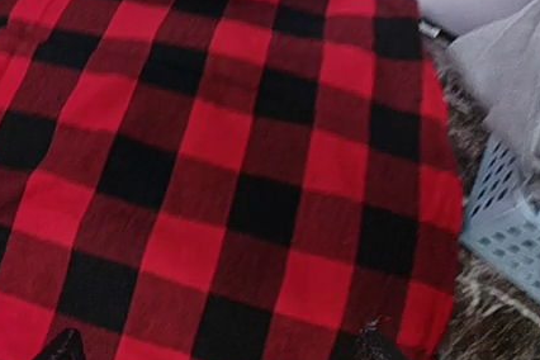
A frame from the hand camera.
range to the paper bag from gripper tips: no paper bag in view
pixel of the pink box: not in frame
